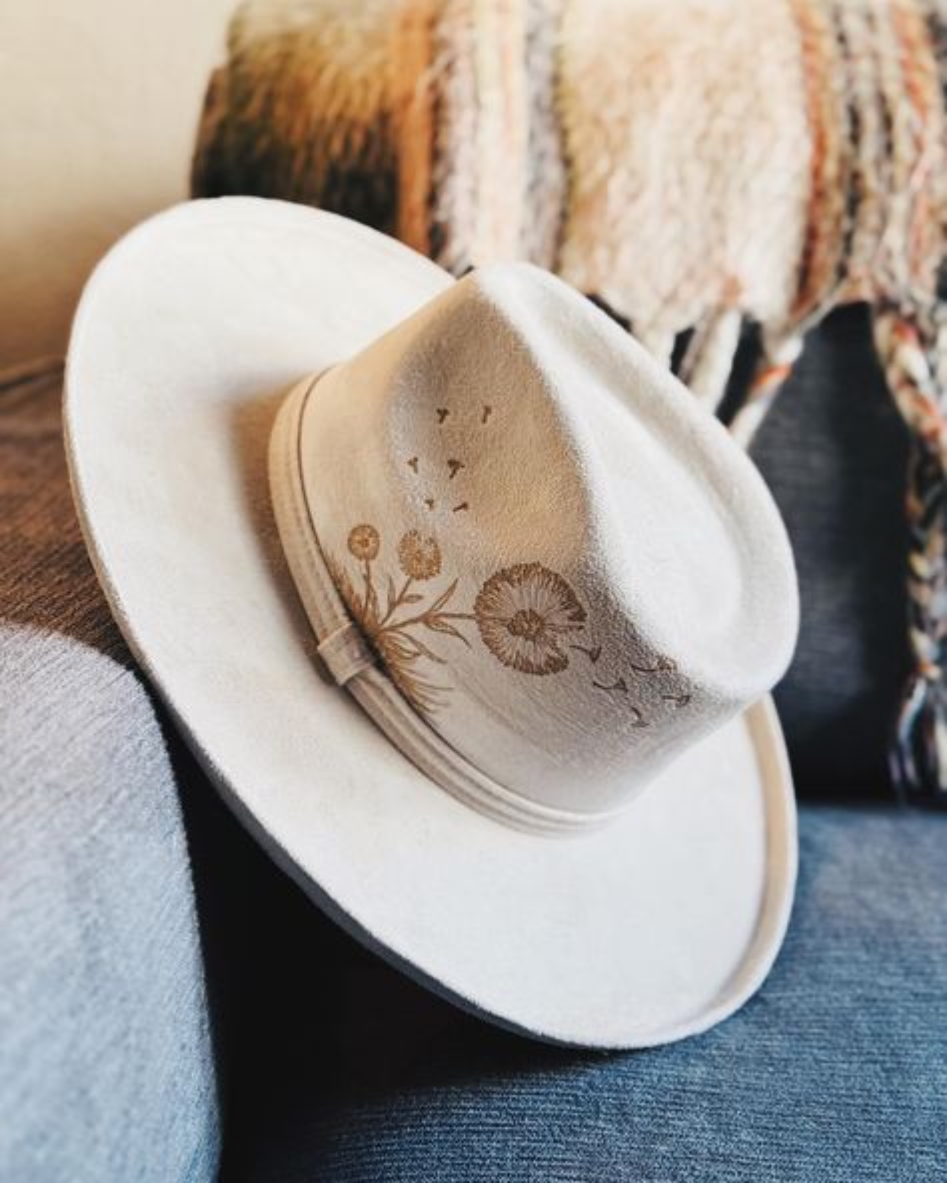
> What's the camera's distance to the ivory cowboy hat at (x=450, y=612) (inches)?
25.5
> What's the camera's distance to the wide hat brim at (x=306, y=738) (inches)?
25.5
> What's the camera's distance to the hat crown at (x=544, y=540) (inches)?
24.5
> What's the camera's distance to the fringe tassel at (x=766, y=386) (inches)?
34.0
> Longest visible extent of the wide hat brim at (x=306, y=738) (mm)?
354
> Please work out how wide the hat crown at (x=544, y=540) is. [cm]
18.2
